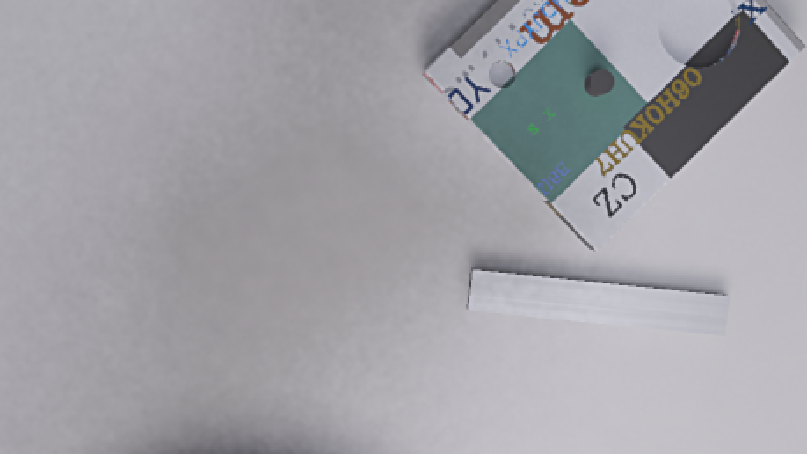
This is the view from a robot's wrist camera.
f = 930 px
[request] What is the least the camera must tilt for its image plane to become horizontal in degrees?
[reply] About 4°.
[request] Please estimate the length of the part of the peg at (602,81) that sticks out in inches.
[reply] About 0.3 inches.
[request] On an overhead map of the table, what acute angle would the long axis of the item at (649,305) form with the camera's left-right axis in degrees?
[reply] About 6°.
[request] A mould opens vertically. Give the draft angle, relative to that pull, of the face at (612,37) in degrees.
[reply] About 90°.
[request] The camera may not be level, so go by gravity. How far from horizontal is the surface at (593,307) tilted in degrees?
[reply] About 0°.
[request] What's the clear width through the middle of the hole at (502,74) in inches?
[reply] About 0.3 inches.
